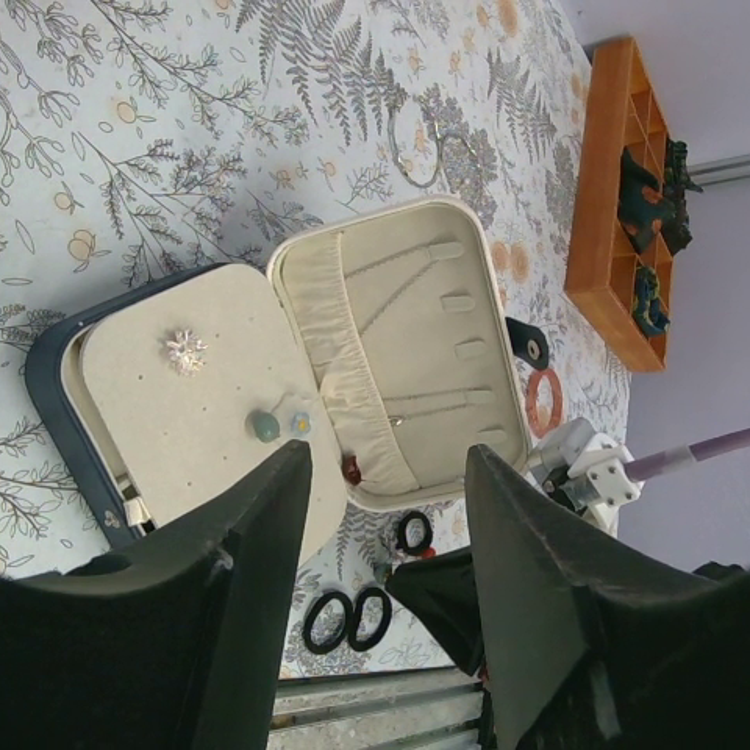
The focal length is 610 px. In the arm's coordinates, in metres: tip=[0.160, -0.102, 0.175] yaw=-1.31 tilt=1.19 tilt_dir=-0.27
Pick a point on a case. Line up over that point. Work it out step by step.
Case: pixel (369, 332)
Spot straight below the gripper: (106, 441)
Offset right in the image ≈ 0.121 m
Offset up in the image ≈ 0.054 m
Image right, in the arm's axes = (cos(yaw), sin(yaw)) = (cos(-1.31), sin(-1.31)) = (0.258, -0.966)
Image up, in the arm's axes = (-sin(yaw), cos(yaw)) = (0.966, 0.258)
Move = offset right × image right + offset up × image up = 0.121 × (0.258, -0.966) + 0.054 × (0.966, 0.258) = (0.083, -0.103) m
Goal = tip + move = (0.160, -0.102) + (0.083, -0.103) = (0.243, -0.205) m
Length of the move = √(0.083² + (-0.103)²) = 0.132 m
Lined up already (within 0.02 m)? 0.132 ≥ 0.02, so no
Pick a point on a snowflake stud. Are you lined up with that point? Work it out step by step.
Snowflake stud: pixel (185, 347)
Spot straight below the gripper: (106, 441)
Offset right in the image ≈ 0.030 m
Offset up in the image ≈ 0.040 m
Image right, in the arm's axes = (cos(yaw), sin(yaw)) = (cos(-1.31), sin(-1.31)) = (0.258, -0.966)
Image up, in the arm's axes = (-sin(yaw), cos(yaw)) = (0.966, 0.258)
Move = offset right × image right + offset up × image up = 0.030 × (0.258, -0.966) + 0.040 × (0.966, 0.258) = (0.046, -0.019) m
Goal = tip + move = (0.160, -0.102) + (0.046, -0.019) = (0.206, -0.121) m
Length of the move = √(0.046² + (-0.019)²) = 0.050 m
Lined up (within 0.02 m)? 0.050 ≥ 0.02, so no
